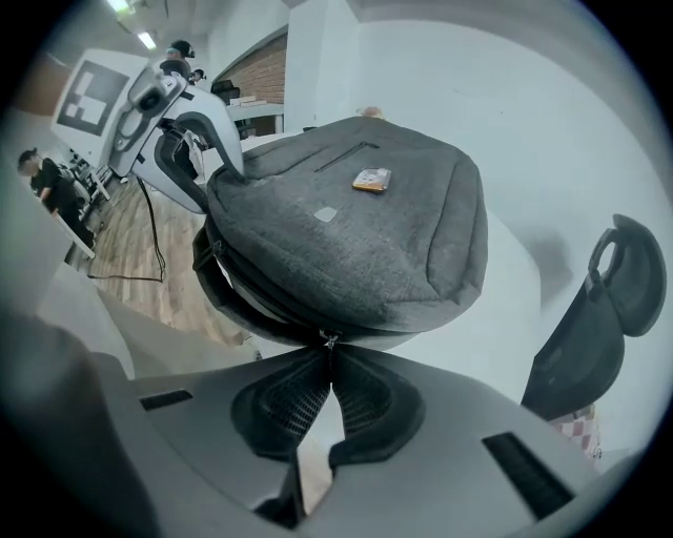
> The point at (x=246, y=316) — depth, in meters? Return JSON.
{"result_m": 0.114}
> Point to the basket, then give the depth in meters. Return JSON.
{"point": null, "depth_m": null}
